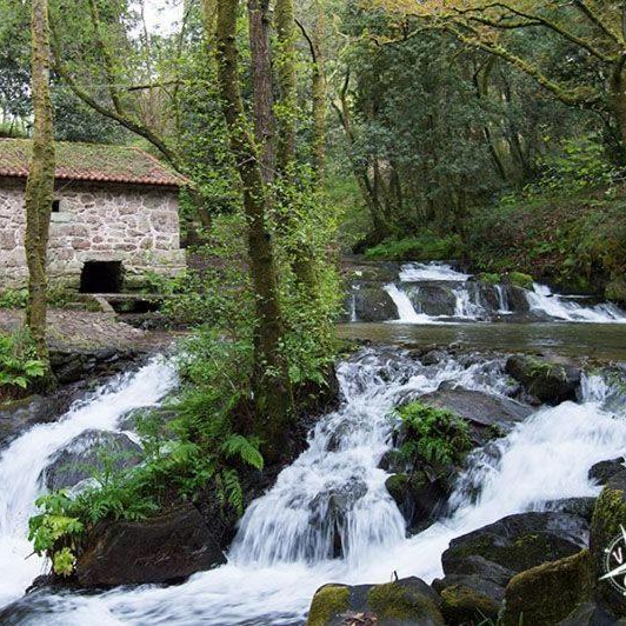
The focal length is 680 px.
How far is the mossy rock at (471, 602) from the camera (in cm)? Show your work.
Endpoints: (441, 605), (502, 605)
Physical size ≈ 35.6 cm
Apparent size = 502 − 441 = 61 px
Depth = focal length × physical size / apparent size = 680 × 35.6 / 61 = 396.9 cm
